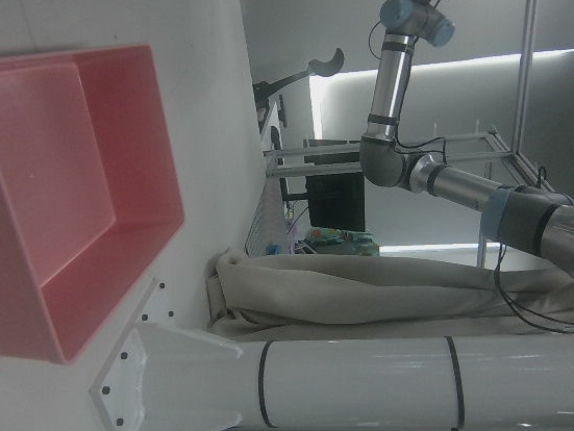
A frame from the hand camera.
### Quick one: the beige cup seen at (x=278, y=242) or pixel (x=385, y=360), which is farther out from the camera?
Beige cup not found

